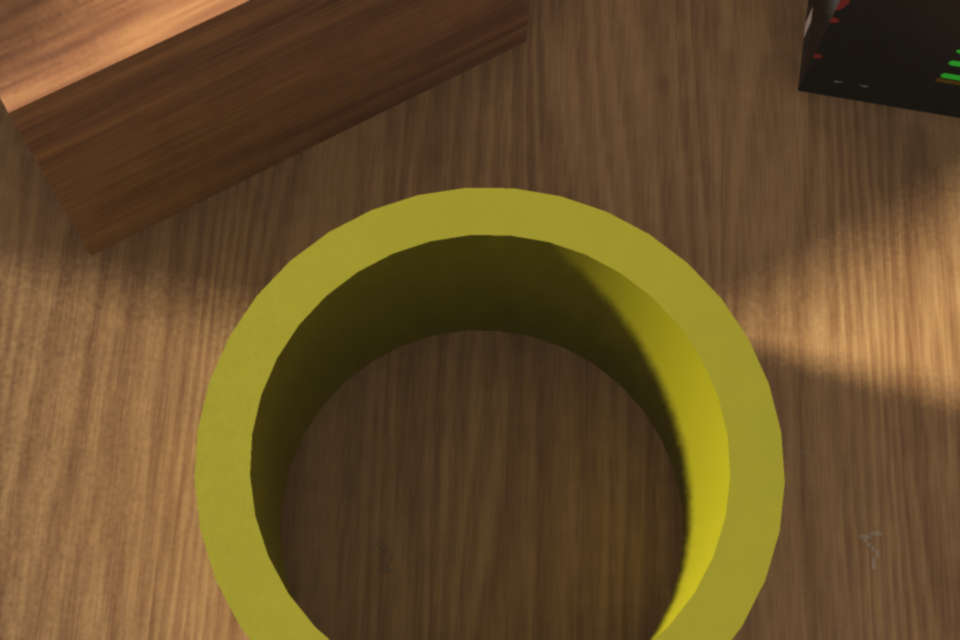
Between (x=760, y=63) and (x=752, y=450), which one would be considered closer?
(x=752, y=450)

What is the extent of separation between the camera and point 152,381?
28.9 centimetres

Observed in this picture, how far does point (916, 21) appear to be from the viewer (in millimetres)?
282

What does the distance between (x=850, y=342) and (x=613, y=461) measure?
0.176ft

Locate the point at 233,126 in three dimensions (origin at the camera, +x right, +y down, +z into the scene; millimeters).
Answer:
(-47, -37, 282)

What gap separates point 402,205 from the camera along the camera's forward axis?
0.250 m

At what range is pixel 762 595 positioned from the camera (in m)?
0.278

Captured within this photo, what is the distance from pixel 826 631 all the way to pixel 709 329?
70 millimetres

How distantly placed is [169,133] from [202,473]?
71 millimetres

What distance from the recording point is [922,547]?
0.282 m

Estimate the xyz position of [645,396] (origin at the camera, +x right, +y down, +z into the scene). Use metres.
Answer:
(0.031, 0.014, 0.283)

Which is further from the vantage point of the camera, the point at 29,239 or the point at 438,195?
the point at 29,239

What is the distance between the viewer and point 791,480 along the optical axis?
0.936 feet

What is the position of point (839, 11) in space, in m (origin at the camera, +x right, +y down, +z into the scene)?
(0.068, -0.059, 0.284)

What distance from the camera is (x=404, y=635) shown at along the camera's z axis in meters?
0.274

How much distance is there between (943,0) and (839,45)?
0.082ft

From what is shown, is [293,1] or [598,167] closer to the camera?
[293,1]

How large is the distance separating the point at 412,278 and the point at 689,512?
0.067 metres

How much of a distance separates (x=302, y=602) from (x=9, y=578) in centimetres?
5.4

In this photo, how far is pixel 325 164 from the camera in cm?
30.5

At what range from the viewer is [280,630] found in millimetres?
226
